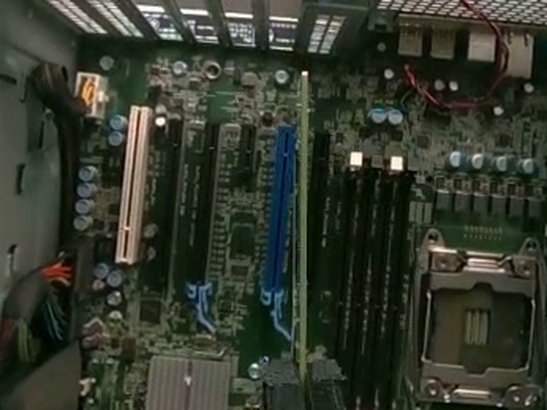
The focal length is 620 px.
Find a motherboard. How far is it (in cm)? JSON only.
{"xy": [364, 214], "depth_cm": 35.3}
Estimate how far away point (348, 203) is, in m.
0.354
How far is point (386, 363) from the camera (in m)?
0.347
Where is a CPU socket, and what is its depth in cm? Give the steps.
Pixel: (478, 317)
Edges: (472, 404), (482, 253)
Apparent size = √((482 − 472)² + (404 − 253)²) = 151 px
True size ≈ 8.4 cm
Distance from the camera = focal length × true size / apparent size = 620 × 8.4 / 151 = 34.5 cm
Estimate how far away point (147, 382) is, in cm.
34.7
